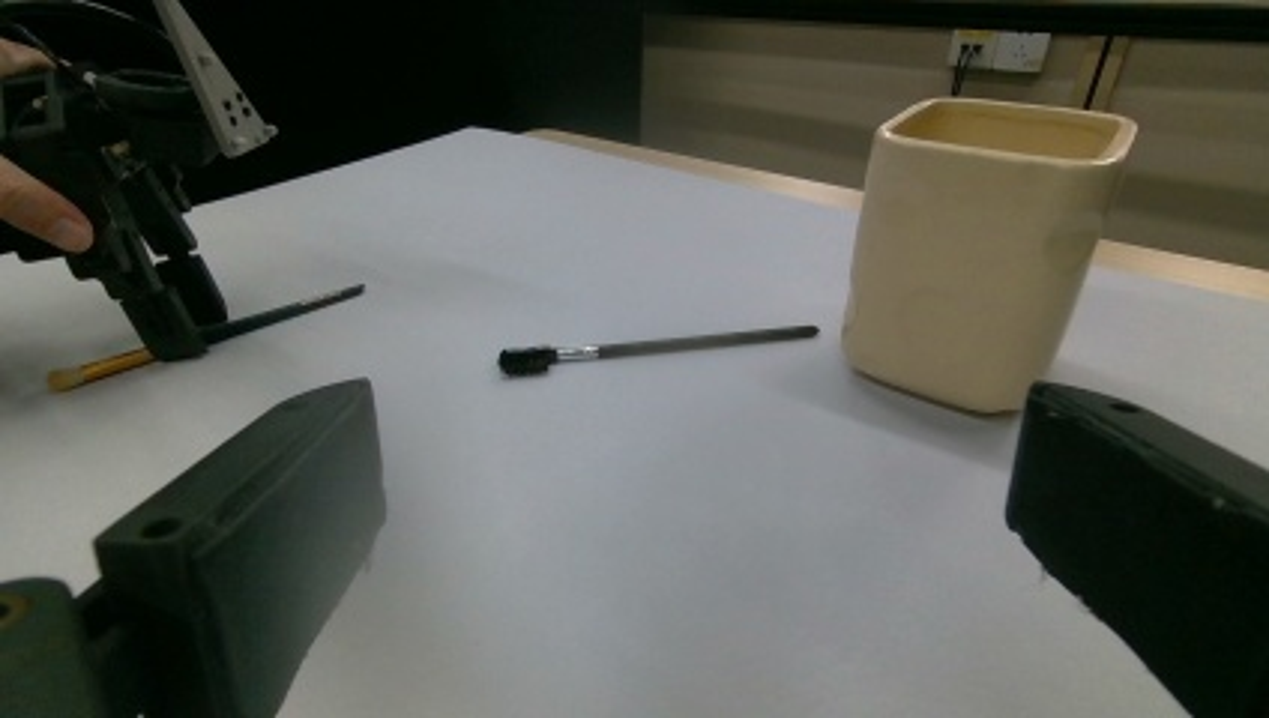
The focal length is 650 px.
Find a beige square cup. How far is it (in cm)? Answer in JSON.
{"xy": [992, 172], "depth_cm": 22.2}
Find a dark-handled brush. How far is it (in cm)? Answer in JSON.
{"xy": [525, 360], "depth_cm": 31.9}
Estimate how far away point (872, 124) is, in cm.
144.9
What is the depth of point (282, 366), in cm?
33.0
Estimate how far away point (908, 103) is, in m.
1.383
